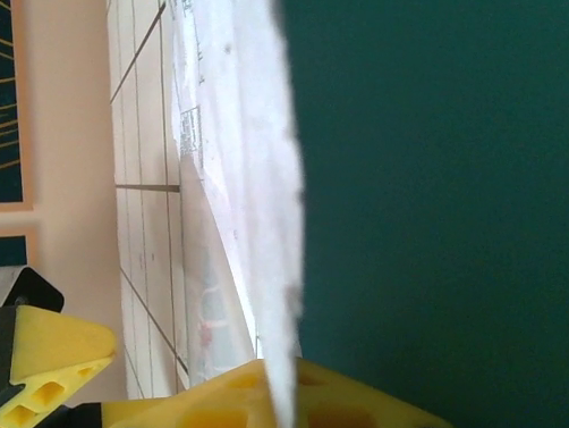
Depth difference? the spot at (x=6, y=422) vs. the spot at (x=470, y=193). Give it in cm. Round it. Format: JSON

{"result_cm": 9}

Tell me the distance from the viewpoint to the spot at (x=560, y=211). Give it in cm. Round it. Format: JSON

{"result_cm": 6}

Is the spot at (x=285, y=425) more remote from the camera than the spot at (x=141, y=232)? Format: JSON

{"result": false}

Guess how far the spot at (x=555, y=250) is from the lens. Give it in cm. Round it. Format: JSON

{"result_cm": 6}

